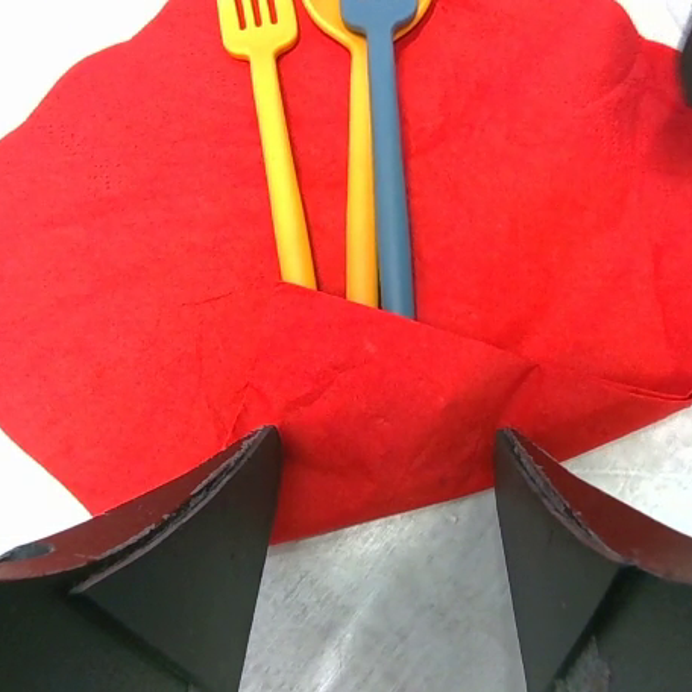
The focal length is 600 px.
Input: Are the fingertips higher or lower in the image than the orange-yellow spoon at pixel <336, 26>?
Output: lower
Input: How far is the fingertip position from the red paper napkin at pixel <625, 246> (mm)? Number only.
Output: 83
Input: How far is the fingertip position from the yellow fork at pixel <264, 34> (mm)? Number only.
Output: 125
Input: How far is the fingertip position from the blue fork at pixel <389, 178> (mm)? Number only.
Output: 69
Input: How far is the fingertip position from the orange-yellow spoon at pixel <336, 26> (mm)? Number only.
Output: 122
